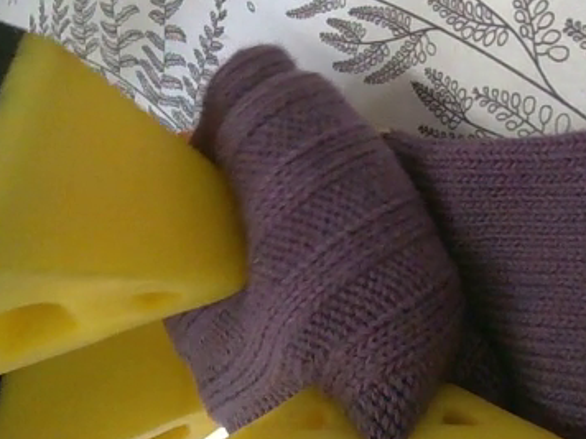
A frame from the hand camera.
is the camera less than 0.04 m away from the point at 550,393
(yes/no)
No.

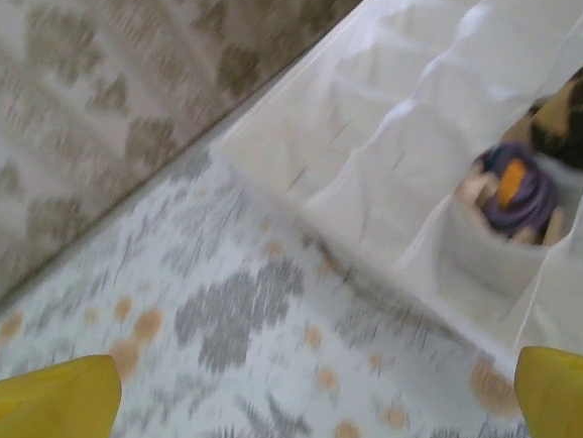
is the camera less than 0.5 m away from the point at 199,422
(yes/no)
Yes.

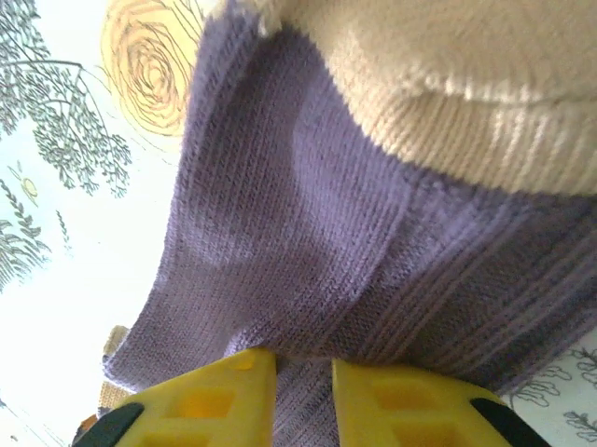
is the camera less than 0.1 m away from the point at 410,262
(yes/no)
Yes.

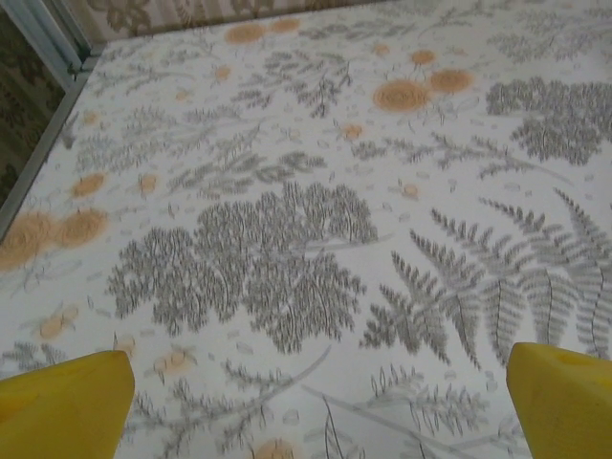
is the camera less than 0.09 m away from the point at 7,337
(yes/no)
No.

